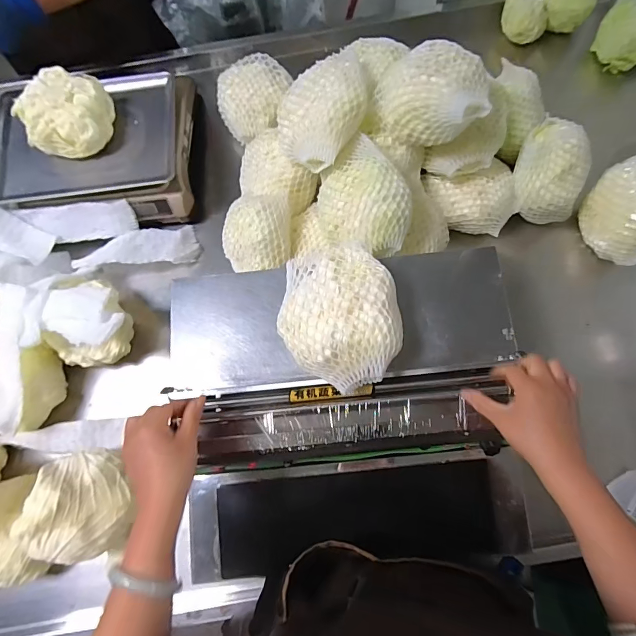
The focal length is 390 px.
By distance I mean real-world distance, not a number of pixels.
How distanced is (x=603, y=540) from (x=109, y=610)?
0.459 m

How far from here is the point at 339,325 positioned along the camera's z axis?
47.1 centimetres

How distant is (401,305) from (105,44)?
86.6 cm

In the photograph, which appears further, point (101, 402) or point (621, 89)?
point (621, 89)

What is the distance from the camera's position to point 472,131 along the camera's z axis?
62.1cm

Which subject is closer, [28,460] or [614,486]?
[614,486]

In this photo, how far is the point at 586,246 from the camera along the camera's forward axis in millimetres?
728

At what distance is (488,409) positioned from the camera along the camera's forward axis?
1.400ft

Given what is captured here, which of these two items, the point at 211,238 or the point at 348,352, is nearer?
the point at 348,352

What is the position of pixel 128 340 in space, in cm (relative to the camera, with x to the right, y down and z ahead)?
(-33.5, 4.3, 71.5)

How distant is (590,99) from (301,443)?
938 mm

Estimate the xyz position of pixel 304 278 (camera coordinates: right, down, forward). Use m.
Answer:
(-0.016, -0.050, 0.515)

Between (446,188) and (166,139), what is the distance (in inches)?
20.30

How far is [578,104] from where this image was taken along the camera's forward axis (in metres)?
0.845

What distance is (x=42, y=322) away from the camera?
63.7 centimetres

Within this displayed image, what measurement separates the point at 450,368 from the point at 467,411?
0.063m

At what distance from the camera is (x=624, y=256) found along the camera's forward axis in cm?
65.0

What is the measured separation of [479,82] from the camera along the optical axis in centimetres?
56.6

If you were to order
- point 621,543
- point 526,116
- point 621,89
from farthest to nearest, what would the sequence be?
point 621,89 → point 526,116 → point 621,543

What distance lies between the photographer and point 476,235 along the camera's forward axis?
74.2cm

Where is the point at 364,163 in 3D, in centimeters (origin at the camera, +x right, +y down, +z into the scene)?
(7.2, -23.2, 59.8)

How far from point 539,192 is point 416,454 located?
19.06 inches

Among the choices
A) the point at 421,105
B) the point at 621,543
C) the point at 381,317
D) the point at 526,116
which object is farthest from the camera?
the point at 526,116
